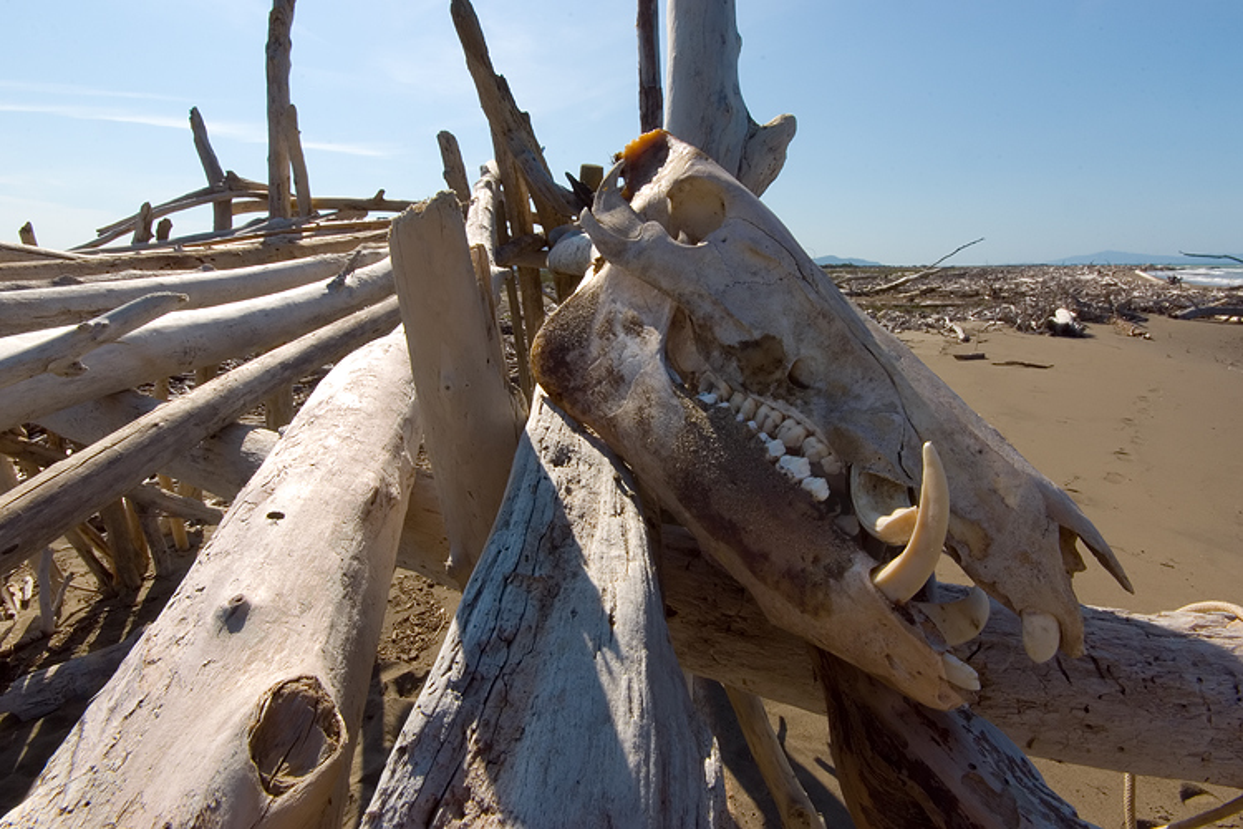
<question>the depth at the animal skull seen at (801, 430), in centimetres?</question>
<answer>36.1 centimetres</answer>
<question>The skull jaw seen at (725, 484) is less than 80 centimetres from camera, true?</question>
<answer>Yes</answer>
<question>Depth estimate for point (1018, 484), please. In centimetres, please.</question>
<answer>32.6 centimetres</answer>
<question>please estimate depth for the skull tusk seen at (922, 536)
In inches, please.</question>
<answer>11.2 inches</answer>
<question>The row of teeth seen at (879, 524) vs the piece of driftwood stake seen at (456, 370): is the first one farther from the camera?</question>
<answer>No</answer>
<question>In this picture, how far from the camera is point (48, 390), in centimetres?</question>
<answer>52.0 centimetres</answer>
